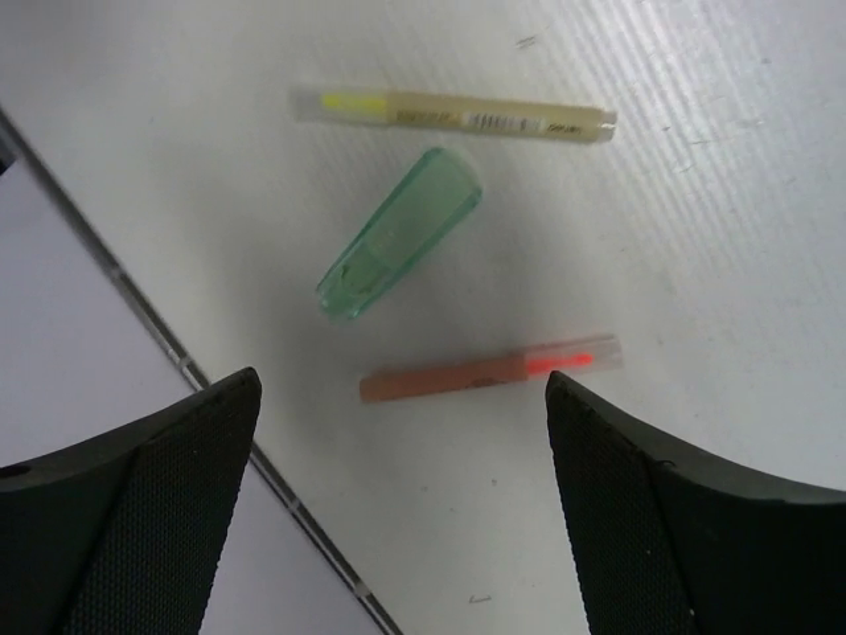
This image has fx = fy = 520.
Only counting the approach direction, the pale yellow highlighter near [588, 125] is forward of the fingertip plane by 3.3 in.
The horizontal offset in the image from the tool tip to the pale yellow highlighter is 2.5 in right.
